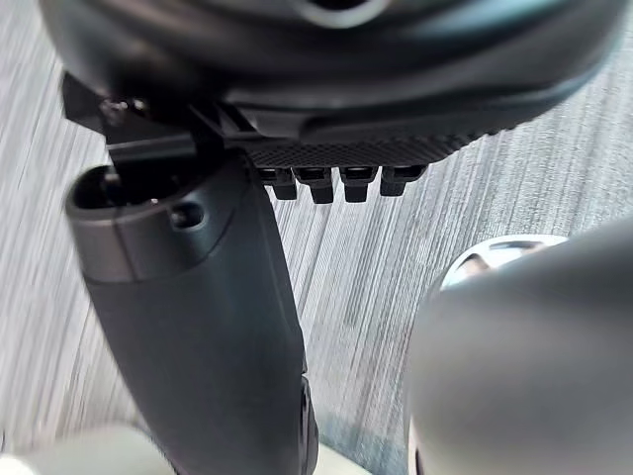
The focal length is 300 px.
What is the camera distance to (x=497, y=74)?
0.128ft

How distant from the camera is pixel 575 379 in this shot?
0.08m

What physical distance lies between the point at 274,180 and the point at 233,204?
0.04 metres

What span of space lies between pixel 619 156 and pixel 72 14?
66.8 cm

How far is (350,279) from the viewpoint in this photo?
61.0 cm

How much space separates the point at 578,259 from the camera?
0.352 feet

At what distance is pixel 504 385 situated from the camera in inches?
3.93

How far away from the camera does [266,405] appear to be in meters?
0.06

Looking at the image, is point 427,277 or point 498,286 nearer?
point 498,286

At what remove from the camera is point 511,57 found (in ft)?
0.12

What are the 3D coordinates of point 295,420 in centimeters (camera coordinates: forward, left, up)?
(6.4, 0.6, -3.8)

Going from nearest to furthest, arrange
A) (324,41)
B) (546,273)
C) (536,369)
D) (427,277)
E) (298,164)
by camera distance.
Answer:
(324,41), (298,164), (536,369), (546,273), (427,277)

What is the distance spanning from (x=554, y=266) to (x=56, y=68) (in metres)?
1.76

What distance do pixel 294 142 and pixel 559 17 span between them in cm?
3.9

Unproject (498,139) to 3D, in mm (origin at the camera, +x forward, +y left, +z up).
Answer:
(538, -316, 186)

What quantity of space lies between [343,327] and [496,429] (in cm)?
51.7

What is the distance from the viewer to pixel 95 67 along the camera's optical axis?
0.123 ft

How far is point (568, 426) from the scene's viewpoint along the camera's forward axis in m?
0.10

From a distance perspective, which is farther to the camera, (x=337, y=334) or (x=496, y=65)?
(x=337, y=334)

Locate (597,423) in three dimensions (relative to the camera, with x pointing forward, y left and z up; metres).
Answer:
(0.101, -0.096, -0.064)

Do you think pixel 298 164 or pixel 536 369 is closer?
pixel 298 164

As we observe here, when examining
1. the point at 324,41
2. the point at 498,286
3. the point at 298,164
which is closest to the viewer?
the point at 324,41
